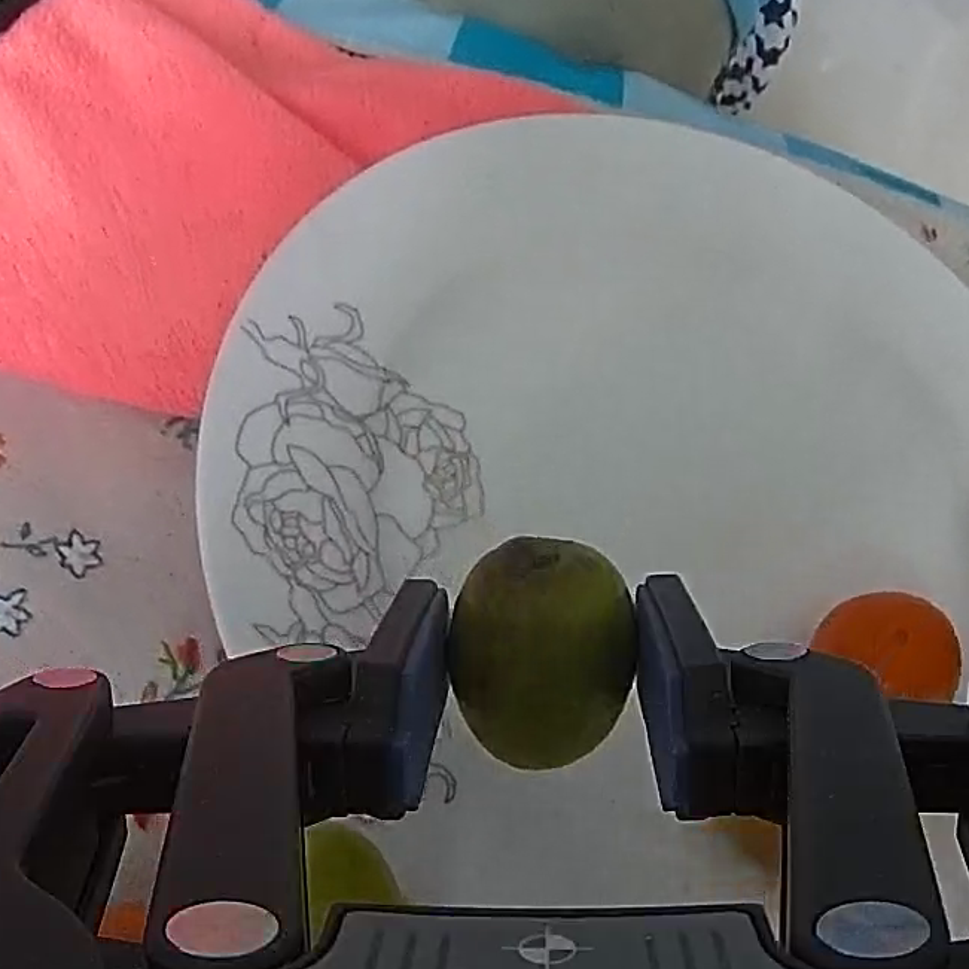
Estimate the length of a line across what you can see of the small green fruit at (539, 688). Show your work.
Real span ≈ 3.0 cm
Edges: (531, 770), (554, 538)
Apparent span = √((554 − 531)² + (770 − 538)²) = 233 px
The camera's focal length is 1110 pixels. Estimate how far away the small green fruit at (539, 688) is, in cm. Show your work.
Distance = focal length × real span / apparent span = 1110 × 3.0 / 233 = 14.3 cm
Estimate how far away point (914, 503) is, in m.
0.247
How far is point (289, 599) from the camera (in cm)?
18.0
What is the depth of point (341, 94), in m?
0.260
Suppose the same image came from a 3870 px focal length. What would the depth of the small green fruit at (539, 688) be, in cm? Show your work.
Distance = focal length × real span / apparent span = 3870 × 3.0 / 233 = 49.8 cm
